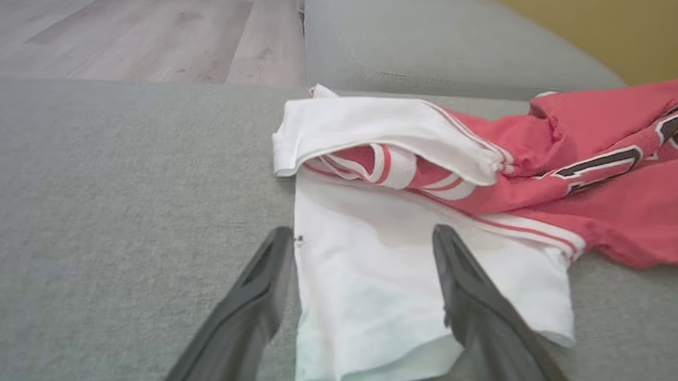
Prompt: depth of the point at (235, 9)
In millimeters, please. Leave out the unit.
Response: 1886

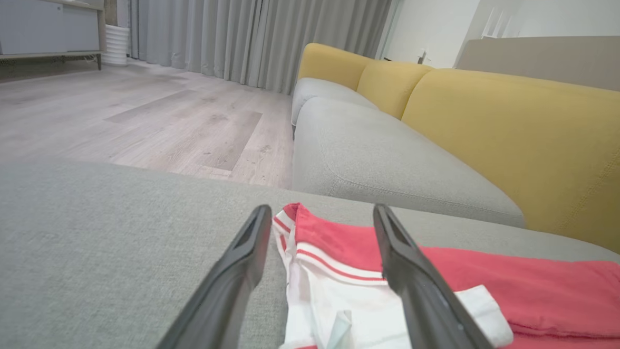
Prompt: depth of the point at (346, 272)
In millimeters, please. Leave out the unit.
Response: 182

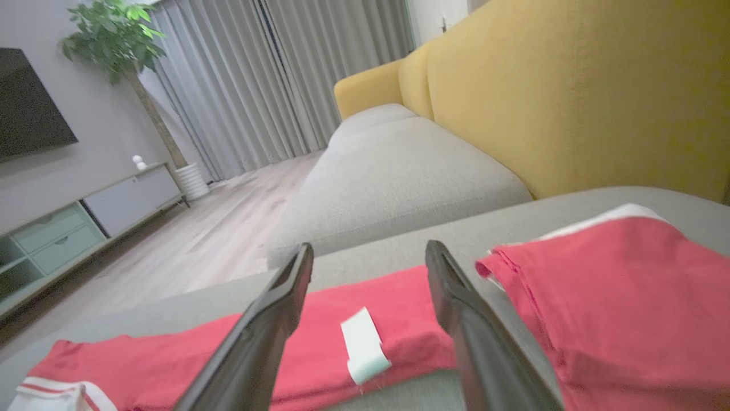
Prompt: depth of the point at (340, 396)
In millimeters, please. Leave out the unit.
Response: 187

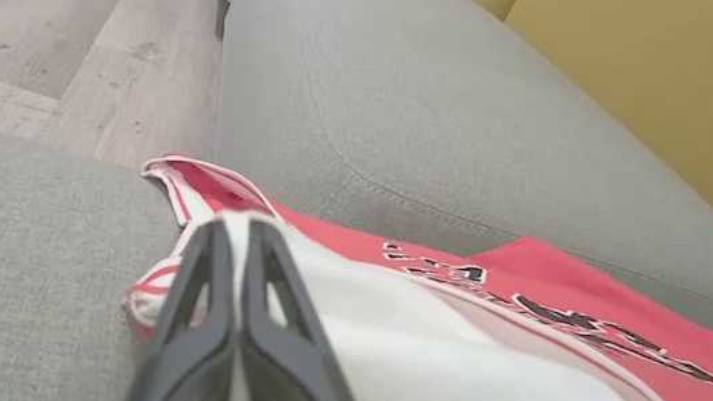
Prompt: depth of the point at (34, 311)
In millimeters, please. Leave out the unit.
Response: 212

